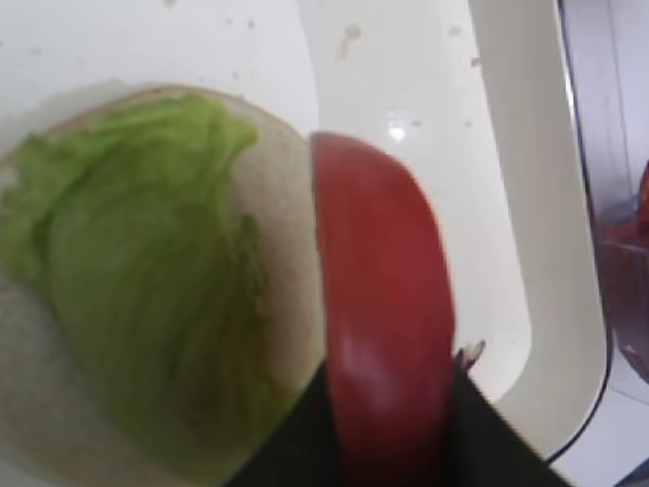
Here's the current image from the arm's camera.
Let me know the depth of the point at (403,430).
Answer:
96 mm or so.
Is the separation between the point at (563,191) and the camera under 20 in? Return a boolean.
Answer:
True
